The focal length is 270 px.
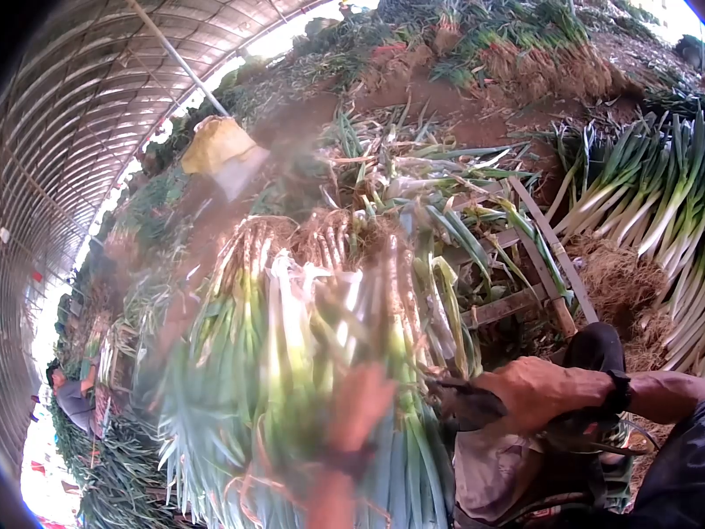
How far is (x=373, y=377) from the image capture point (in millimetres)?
372

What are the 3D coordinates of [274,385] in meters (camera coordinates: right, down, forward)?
(-0.149, 0.223, 0.459)

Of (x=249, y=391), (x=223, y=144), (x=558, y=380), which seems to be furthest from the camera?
(x=223, y=144)

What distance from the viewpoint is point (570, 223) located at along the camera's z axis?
670mm

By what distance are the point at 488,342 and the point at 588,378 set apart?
0.58 meters

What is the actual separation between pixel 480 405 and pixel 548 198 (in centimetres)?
91.2

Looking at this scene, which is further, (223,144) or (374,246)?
(223,144)

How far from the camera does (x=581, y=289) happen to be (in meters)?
0.44

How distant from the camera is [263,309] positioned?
0.60 metres

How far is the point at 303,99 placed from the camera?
2.50 metres

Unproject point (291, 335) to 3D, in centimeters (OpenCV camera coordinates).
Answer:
(-12.2, 13.9, 51.5)

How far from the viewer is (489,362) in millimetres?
730

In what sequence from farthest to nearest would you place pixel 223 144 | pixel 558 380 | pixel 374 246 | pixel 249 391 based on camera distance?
pixel 223 144, pixel 374 246, pixel 249 391, pixel 558 380

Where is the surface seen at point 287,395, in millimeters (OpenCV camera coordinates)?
(-120, 234, 440)

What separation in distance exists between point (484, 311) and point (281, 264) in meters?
0.49

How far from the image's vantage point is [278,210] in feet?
4.13

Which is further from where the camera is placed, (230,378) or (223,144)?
(223,144)

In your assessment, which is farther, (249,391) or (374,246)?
(374,246)

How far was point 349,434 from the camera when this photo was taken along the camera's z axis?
1.044ft

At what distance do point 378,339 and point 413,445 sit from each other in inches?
8.96

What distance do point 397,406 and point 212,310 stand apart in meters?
0.48

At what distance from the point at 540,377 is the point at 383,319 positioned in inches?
13.94

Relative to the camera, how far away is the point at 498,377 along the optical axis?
25.9cm
